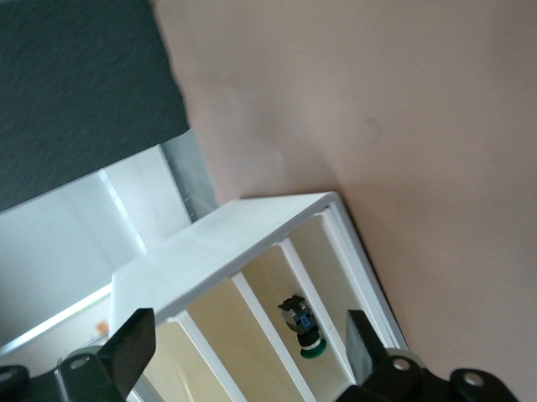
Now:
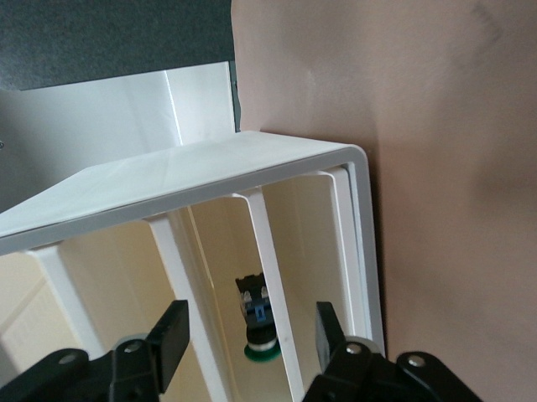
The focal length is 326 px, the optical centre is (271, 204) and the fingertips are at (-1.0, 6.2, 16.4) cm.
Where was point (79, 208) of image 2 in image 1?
[185, 285]
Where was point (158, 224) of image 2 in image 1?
[236, 276]
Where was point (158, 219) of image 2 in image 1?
[235, 273]
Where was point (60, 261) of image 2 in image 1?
[191, 318]
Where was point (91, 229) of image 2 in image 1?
[204, 291]
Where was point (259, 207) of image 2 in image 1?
[289, 247]
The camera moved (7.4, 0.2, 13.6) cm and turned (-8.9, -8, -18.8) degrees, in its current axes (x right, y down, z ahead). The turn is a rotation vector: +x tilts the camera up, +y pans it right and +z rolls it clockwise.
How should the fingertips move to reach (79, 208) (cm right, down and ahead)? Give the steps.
In image 1: (185, 285)
Lens distortion: small
With the camera's turn undone = (185, 285) rotated by (8.9, 8, 18.8) degrees = (221, 209)
Shift in x = 221 - 79 = 142 px
Pixels from centre = 221 - 271 = -50 px
Depth = (focal length * move right - pixels from centre * move ahead) / shift = (326 * 7.4 - (-50) * 13.6) / 142 = (2412.4 - (-680)) / 142 = 3092.4 / 142 = 21.8 cm
Right of the camera ≈ -13.0 cm
Down from the camera ≈ 0.3 cm
Offset = (right, down, depth) - fingertips = (-13.0, 0.3, 21.8) - (-1.0, 6.2, 16.4) = (-12.0, -5.9, 5.4) cm
Would closing now pinch that exact spot? no
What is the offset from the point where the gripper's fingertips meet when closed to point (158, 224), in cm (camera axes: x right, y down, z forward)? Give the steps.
In image 1: (236, 276)
Lens distortion: small
With the camera's turn undone = (236, 276) rotated by (8.9, 8, 18.8) degrees = (269, 217)
Shift in x = 269 - 158 = 111 px
Pixels from centre = 269 - 271 = -2 px
Depth = (focal length * move right - pixels from centre * move ahead) / shift = (326 * 7.4 - (-2) * 13.6) / 111 = (2412.4 - (-27.2)) / 111 = 2439.6 / 111 = 22.0 cm
Right of the camera = (x - centre x) * depth / focal length = (158 - 271) * 22.0 / 326 = -7.6 cm
Down from the camera = (y - centre y) * depth / focal length = (224 - 204) * 22.0 / 326 = 1.3 cm
Offset = (right, down, depth) - fingertips = (-7.6, 1.3, 22.0) - (-1.0, 6.2, 16.4) = (-6.6, -4.9, 5.6) cm
Would closing now pinch that exact spot? no
